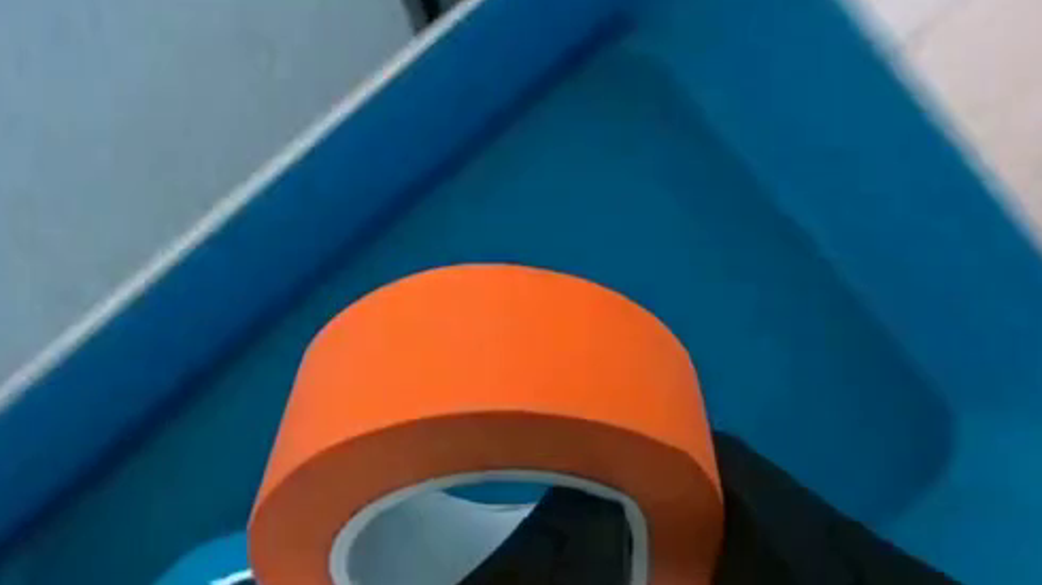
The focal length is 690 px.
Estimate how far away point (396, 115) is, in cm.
14.2
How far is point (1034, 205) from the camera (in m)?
0.218
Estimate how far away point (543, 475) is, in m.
0.076
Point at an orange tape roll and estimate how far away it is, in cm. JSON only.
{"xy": [494, 371], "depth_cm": 7.4}
